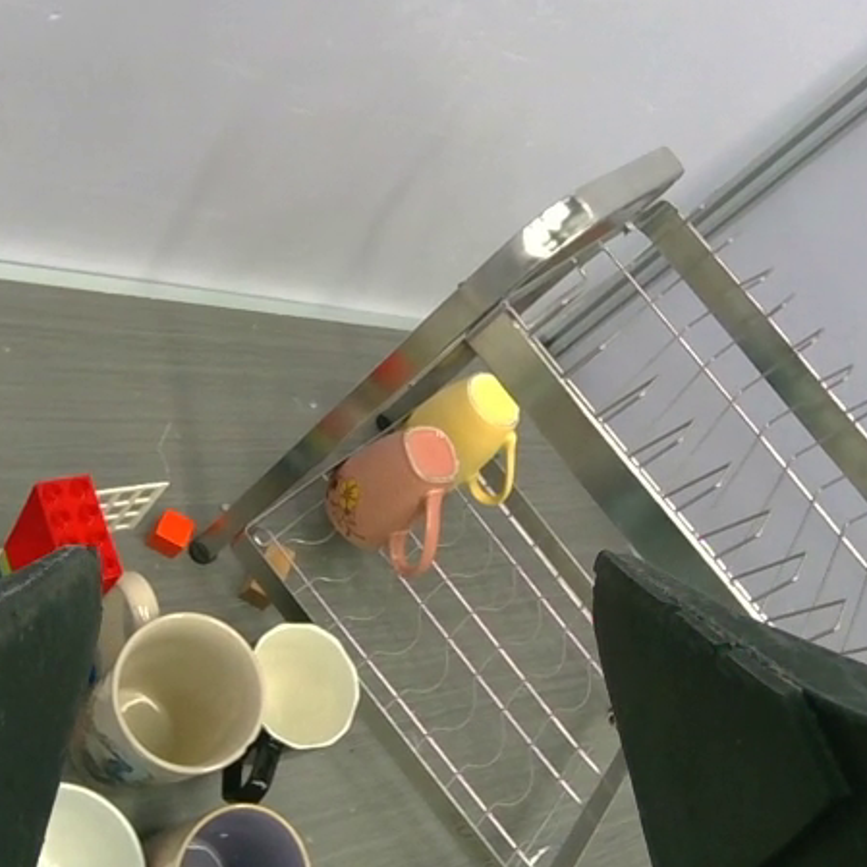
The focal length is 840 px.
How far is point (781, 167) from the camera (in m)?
0.869
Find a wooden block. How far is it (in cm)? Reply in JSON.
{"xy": [277, 559], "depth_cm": 69.4}
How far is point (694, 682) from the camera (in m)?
0.104
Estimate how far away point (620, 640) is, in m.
0.133
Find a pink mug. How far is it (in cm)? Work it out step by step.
Location: (396, 475)
Endpoints: (333, 476), (441, 508)
Size in pixels = sqrt((441 - 333)^2 + (508 - 476)^2) = 113 px
Real size: about 9.6 cm
Distance = focal length * real size / size in pixels = 840 * 9.6 / 113 = 71.4 cm
